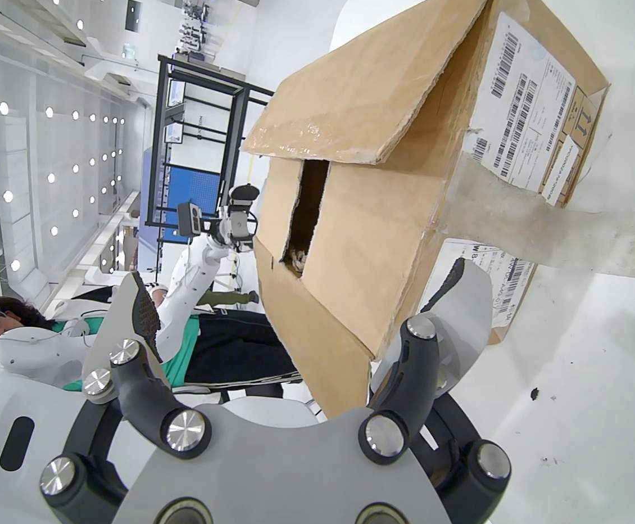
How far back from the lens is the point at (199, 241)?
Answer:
656 millimeters
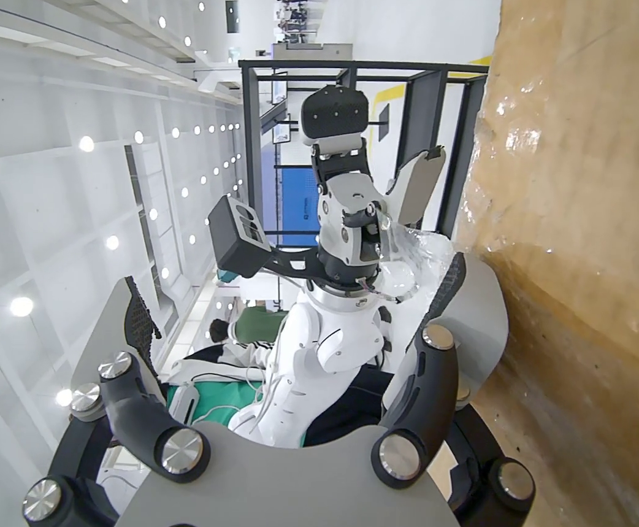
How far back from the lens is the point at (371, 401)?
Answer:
920 millimeters
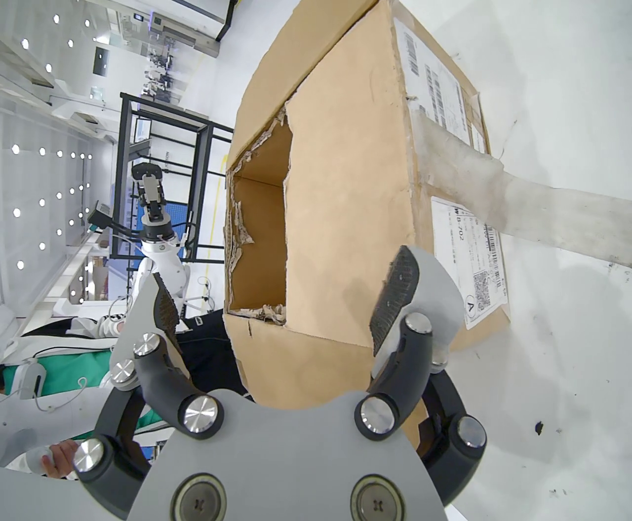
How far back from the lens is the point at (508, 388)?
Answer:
195 millimeters
